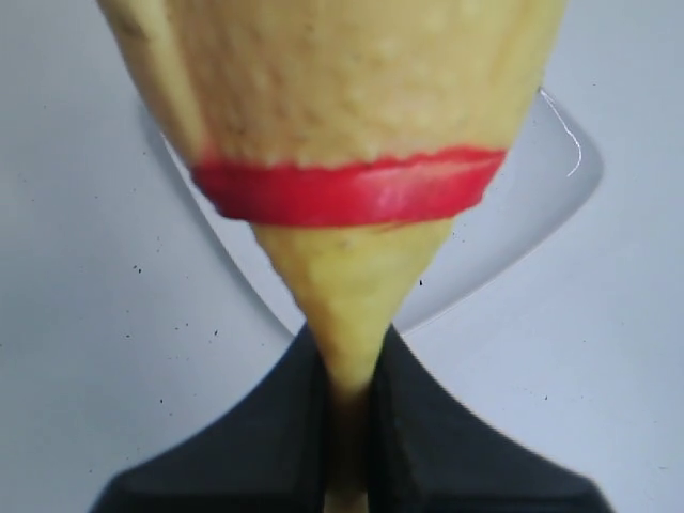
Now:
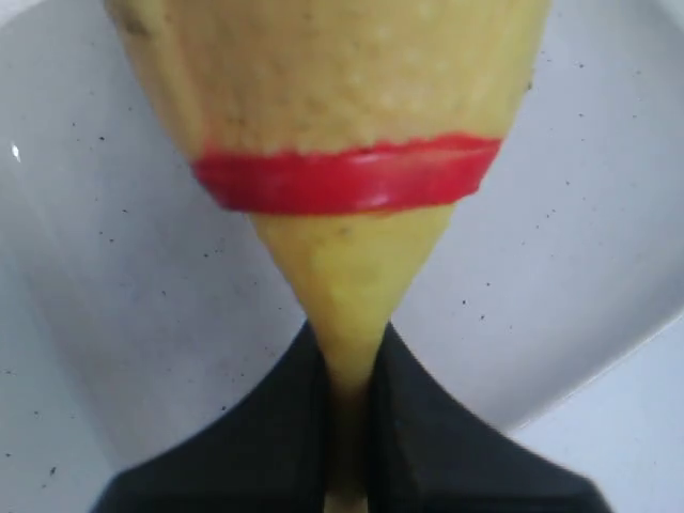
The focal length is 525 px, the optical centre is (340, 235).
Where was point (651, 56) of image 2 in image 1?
[542, 120]
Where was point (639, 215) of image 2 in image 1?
[541, 196]
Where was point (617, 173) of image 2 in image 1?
[528, 176]
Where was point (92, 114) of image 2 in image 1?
hidden
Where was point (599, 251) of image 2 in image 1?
[522, 214]
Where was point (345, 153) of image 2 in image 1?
moved
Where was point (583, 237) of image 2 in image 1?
[513, 207]
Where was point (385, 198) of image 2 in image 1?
moved
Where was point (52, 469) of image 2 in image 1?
[216, 330]
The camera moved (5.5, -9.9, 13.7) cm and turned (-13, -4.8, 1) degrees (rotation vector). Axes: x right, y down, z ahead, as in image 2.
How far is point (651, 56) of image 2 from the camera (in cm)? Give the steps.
Same point in image 1: (542, 120)
Lens distortion: small
With the camera's turn undone = (542, 120) rotated by (13, 4.8, -1) degrees = (611, -26)
Parallax in y = -26 - 56 = -82 px
Pixels from centre = -26 - 235 = -261 px
Depth = (focal length * move down - pixels from centre * move ahead) / parallax = (525 * (-9.9) - (-261) * 13.7) / (-82) = (-5197.5 - (-3575.7)) / (-82) = -1621.8 / (-82) = 19.8 cm
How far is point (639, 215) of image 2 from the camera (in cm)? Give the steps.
Same point in image 1: (541, 196)
Lens distortion: small
With the camera's turn undone = (541, 196) rotated by (13, 4.8, -1) degrees = (602, 64)
Parallax in y = 64 - 215 = -151 px
Pixels from centre = 64 - 235 = -171 px
Depth = (focal length * move down - pixels from centre * move ahead) / parallax = (525 * (-9.9) - (-171) * 13.7) / (-151) = (-5197.5 - (-2342.7)) / (-151) = -2854.8 / (-151) = 18.9 cm
